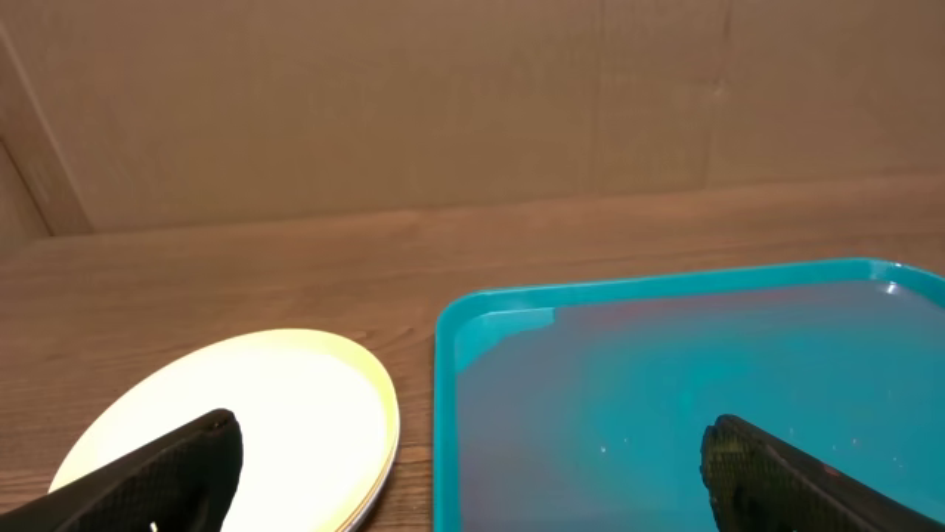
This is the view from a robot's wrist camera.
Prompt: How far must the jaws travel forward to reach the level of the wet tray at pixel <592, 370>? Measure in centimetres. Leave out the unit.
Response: 20.4

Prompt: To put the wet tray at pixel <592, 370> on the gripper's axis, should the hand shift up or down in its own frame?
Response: down

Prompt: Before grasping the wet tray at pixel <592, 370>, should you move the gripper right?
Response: yep

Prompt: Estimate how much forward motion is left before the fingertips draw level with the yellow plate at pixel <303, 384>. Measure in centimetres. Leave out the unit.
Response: 19.5

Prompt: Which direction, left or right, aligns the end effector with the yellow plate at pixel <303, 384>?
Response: left

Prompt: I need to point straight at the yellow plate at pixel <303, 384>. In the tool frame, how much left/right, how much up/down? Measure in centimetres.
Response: left 12.1 and down 15.0

